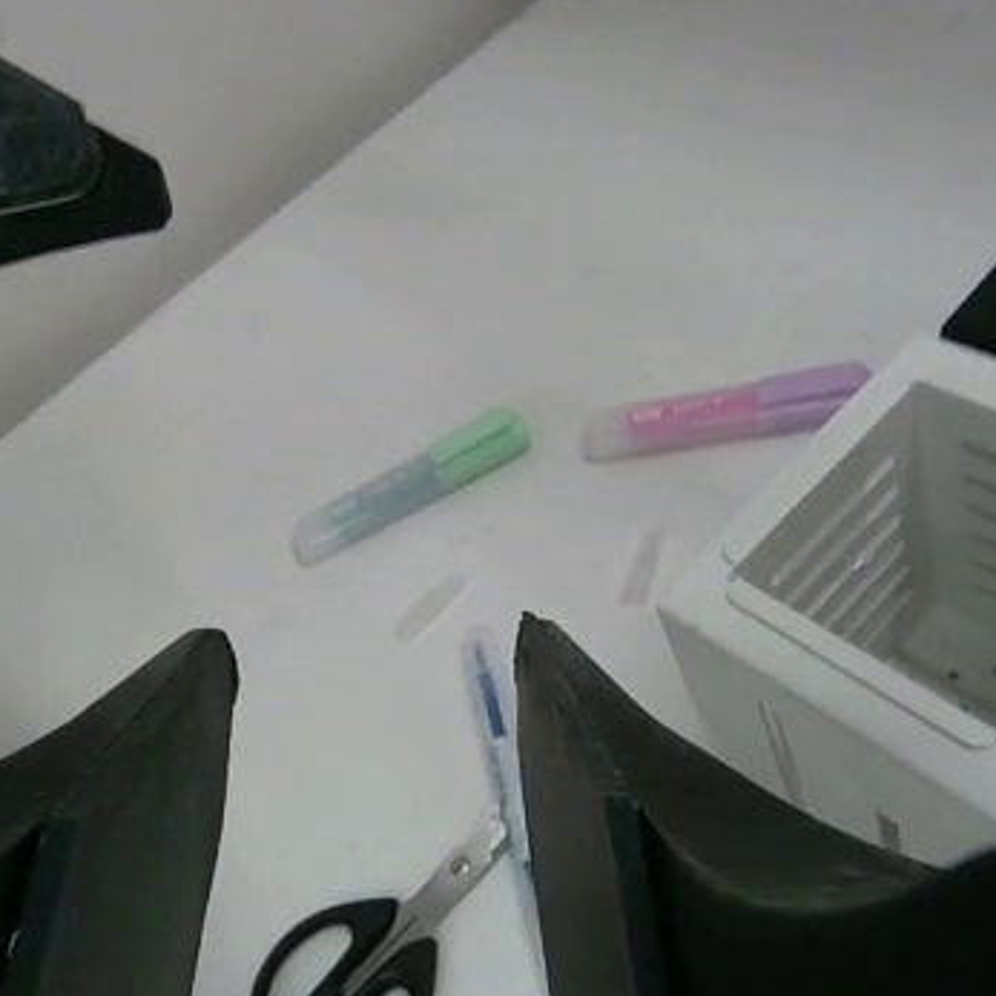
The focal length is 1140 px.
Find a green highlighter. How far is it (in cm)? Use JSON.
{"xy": [495, 437], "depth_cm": 50.7}
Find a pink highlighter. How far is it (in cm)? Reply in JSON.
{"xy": [799, 400], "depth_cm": 45.4}
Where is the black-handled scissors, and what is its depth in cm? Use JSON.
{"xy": [391, 954], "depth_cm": 38.3}
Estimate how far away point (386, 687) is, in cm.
46.1
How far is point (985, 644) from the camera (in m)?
0.34
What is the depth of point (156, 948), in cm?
10.5
